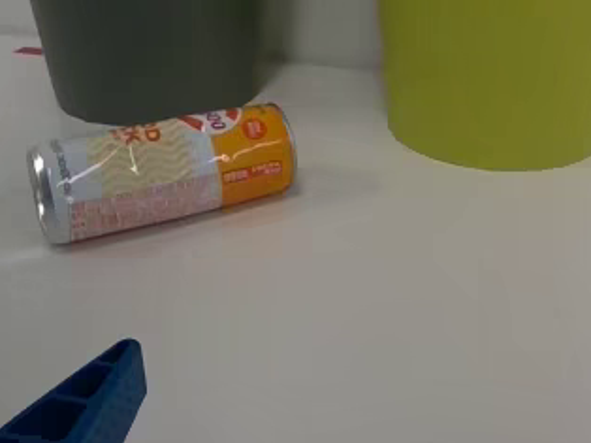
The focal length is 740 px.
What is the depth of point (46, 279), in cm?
35.2
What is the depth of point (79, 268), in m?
0.361
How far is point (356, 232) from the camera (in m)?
0.404
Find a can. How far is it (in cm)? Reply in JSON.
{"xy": [128, 178], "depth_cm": 37.3}
